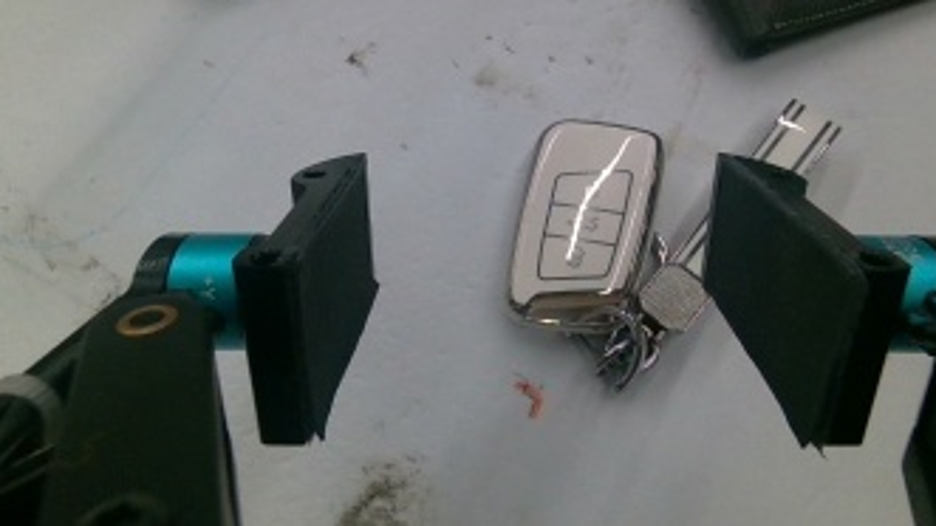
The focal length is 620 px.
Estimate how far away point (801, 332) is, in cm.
8.4
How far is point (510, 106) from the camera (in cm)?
21.7
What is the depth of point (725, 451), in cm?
16.7
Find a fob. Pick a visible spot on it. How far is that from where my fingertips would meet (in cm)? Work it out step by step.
Where the fingertips would meet: pixel (539, 233), depth ≈ 11.4 cm
Fob: pixel (598, 171), depth ≈ 18.4 cm
Forward = object depth - fingertip depth = 18.4 - 11.4 = 7.0 cm
Right of the fingertips ≈ 2.4 cm
Down from the fingertips ≈ -1.4 cm
Straight-line distance = √(forward² + right² + down²) = √(7.0² + 2.4² + (-1.4)²) = 7.5 cm
